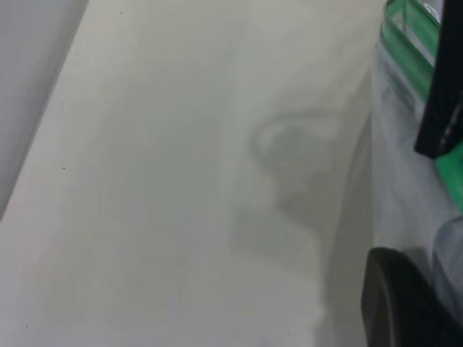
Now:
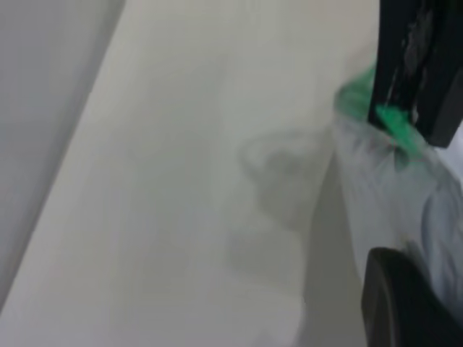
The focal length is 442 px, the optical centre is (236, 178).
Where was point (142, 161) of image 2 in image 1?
[122, 123]
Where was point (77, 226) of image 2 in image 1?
[48, 198]
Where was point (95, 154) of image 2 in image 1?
[69, 114]
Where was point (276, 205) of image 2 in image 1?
[275, 175]
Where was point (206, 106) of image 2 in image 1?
[196, 58]
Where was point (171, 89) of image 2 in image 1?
[156, 38]
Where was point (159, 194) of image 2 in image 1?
[141, 161]
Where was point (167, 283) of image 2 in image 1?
[148, 265]
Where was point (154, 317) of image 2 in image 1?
[132, 304]
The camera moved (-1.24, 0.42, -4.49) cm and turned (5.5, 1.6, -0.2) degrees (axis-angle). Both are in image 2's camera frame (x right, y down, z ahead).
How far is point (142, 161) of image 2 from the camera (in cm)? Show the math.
Match in image 1: (122, 123)
Lens distortion: small
With the camera's turn undone = (122, 123) rotated by (-5.5, -1.6, 0.2) degrees = (110, 165)
Shift in x = 110 - 142 = -32 px
Pixels from centre = 110 - 236 = -126 px
Depth = (focal length * move right - pixels from centre * move ahead) / shift = (442 * (-1.24) - (-126) * (-4.49)) / (-32) = (-548.08 - 565.74) / (-32) = -1113.82 / (-32) = 34.8 cm
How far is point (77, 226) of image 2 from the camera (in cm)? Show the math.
Match in image 1: (48, 198)
Lens distortion: small
With the camera's turn undone = (48, 198) rotated by (-5.5, -1.6, 0.2) degrees = (31, 241)
Shift in x = 31 - 77 = -46 px
Pixels from centre = 31 - 236 = -205 px
Depth = (focal length * move right - pixels from centre * move ahead) / shift = (442 * (-1.24) - (-205) * (-4.49)) / (-46) = (-548.08 - 920.45) / (-46) = -1468.53 / (-46) = 31.9 cm
